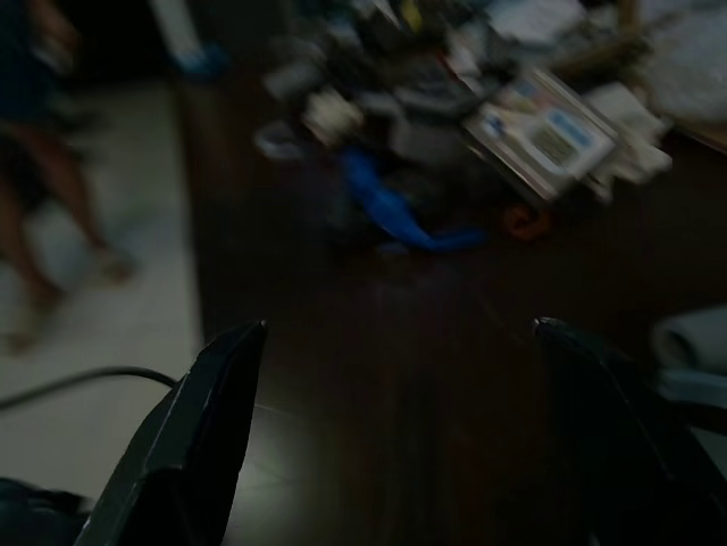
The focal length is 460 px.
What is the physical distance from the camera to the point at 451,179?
12.76 inches

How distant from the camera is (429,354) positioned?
0.758ft

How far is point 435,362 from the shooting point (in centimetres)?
22.7

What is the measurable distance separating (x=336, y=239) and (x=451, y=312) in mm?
98

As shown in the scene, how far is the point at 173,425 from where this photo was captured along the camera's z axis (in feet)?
0.234

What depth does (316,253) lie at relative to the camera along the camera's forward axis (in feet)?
1.044

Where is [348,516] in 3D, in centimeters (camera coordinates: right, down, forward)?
(-0.6, 9.4, 17.3)

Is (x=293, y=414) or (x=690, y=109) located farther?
(x=690, y=109)

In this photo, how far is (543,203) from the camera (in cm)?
28.0

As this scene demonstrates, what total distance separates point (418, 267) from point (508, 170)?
0.084 metres

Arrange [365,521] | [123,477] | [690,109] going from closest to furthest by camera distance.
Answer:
[123,477] → [365,521] → [690,109]

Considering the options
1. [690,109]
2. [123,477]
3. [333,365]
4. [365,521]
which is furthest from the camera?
[690,109]

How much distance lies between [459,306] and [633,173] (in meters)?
0.157

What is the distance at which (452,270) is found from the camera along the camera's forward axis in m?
0.282

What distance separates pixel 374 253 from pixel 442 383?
0.115 meters

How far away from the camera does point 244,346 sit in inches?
3.74

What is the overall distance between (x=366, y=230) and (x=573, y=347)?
8.63 inches

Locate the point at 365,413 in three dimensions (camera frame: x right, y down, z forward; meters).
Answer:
(0.001, 0.066, 0.209)

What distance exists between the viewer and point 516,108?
0.301m

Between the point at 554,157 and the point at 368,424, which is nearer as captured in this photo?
the point at 368,424

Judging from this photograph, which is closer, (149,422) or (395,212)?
(149,422)

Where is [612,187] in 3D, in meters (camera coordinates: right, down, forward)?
(0.179, -0.058, 0.329)

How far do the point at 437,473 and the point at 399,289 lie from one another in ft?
0.379
